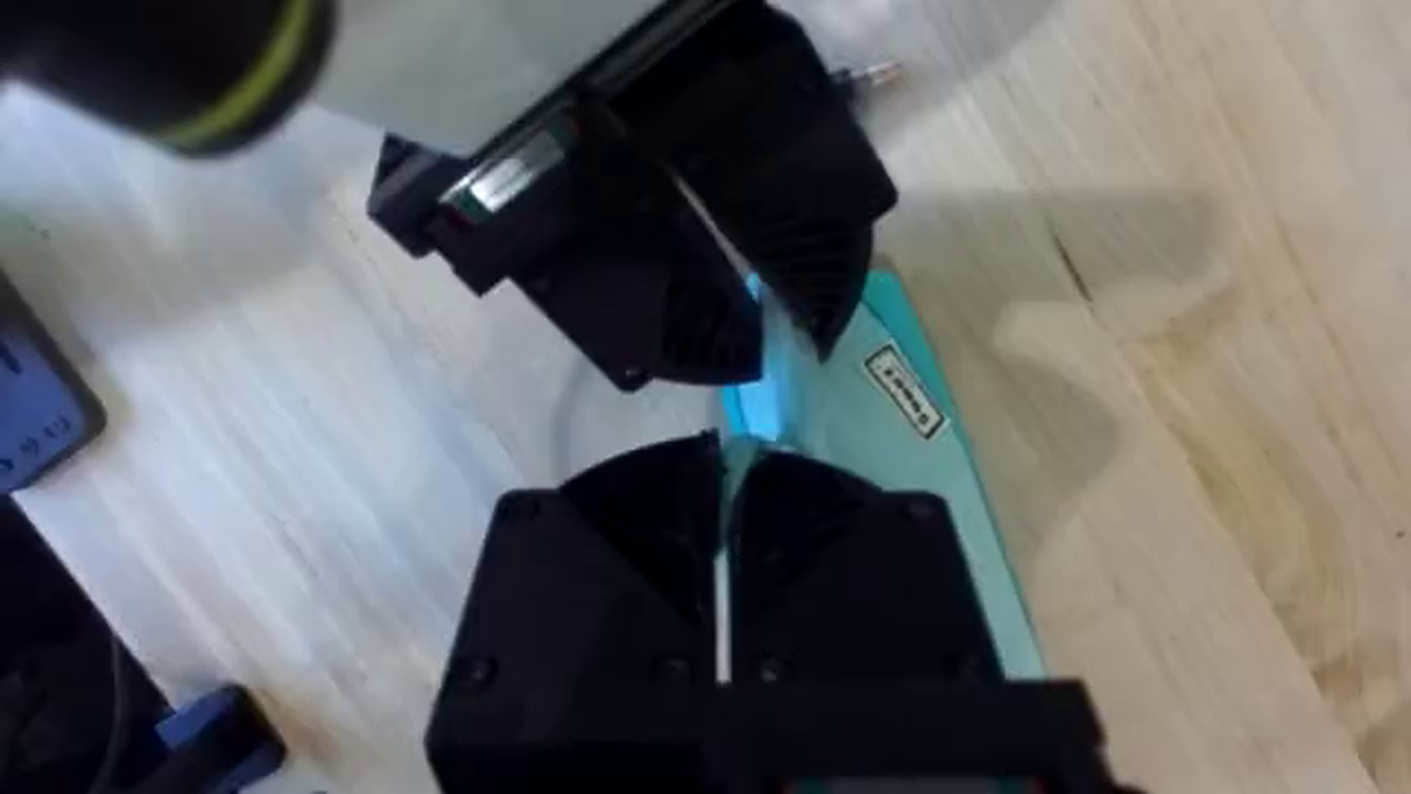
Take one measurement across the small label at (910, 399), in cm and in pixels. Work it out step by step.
True span: about 3.5 cm
Edge pixels: (876, 351), (935, 434)
Span in pixels = sqrt((935 - 876)^2 + (434 - 351)^2) = 102 px
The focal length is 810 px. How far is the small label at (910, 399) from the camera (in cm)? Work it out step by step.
Depth = focal length * true span / span in pixels = 810 * 3.5 / 102 = 27.8 cm
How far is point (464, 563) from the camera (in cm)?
35.0
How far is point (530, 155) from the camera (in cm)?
15.4
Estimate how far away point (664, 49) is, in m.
0.16
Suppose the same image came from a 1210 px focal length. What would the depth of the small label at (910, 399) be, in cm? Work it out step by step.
Depth = focal length * true span / span in pixels = 1210 * 3.5 / 102 = 41.5 cm
